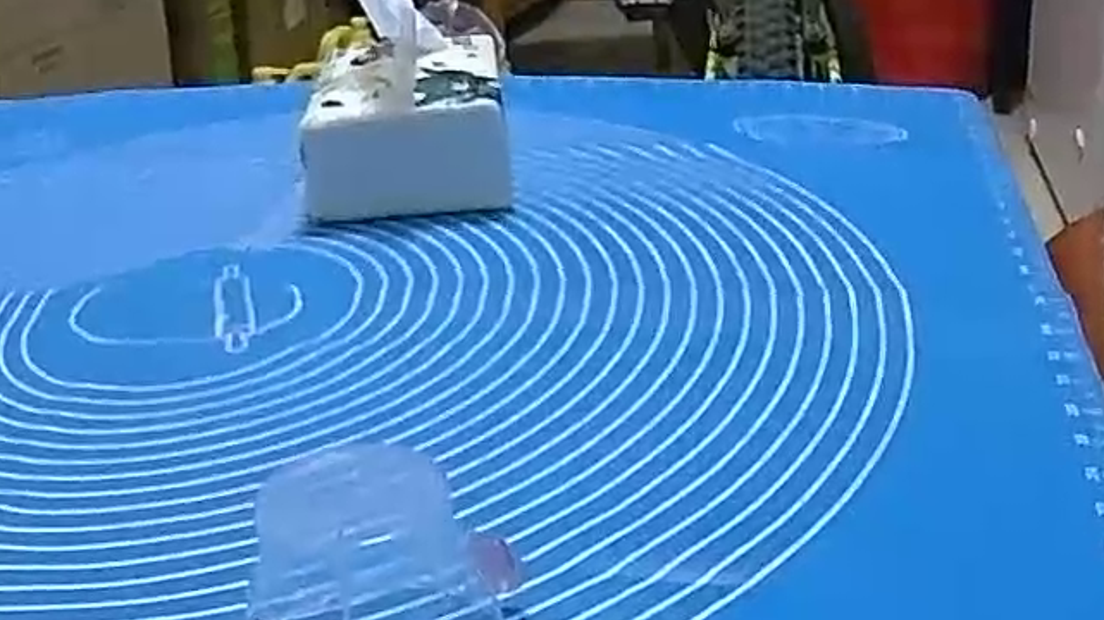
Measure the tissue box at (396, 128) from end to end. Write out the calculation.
Actual span ≈ 8.9 cm
Edges: (298, 137), (504, 120)
Apparent span = √((504 − 298)² + (137 − 120)²) = 207 px
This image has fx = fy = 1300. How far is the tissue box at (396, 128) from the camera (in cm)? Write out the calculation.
Distance from the camera = focal length × actual span / apparent span = 1300 × 8.9 / 207 = 55.9 cm
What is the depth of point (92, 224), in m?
0.59
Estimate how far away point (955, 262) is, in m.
0.49
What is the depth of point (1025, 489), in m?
0.35
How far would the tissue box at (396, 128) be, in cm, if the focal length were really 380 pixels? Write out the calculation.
Distance from the camera = focal length × actual span / apparent span = 380 × 8.9 / 207 = 16.3 cm
